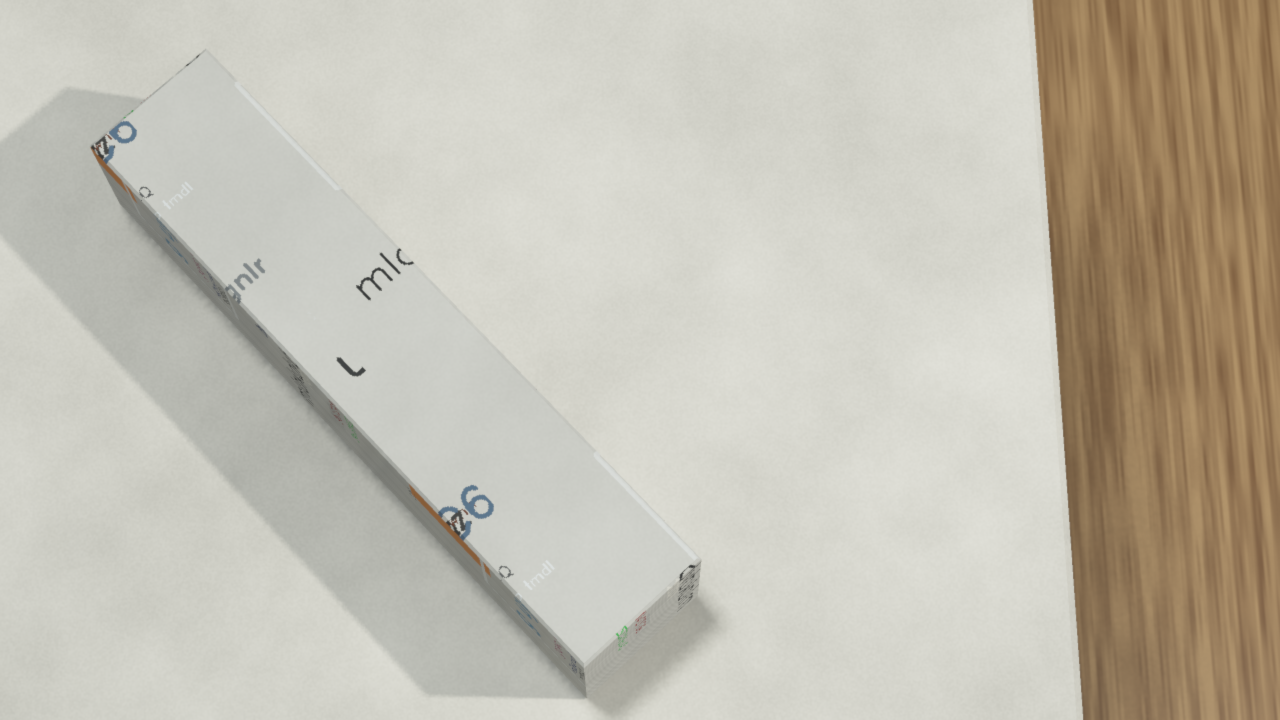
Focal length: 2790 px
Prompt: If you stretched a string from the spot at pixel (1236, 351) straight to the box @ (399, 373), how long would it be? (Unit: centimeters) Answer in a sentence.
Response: I get 107.2 cm.

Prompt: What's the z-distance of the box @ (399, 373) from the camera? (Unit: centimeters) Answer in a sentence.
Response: The camera is 69.7 cm from the box @ (399, 373).

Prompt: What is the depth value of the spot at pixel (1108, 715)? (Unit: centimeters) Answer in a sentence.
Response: The camera is 162.0 cm from the spot at pixel (1108, 715).

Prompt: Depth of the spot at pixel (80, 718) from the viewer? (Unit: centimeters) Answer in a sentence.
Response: That's 71.8 cm.

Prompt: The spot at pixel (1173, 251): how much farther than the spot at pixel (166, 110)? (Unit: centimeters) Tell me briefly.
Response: 98.4 cm more distance.

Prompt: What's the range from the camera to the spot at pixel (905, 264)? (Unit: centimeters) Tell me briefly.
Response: 75.3 cm, roughly.

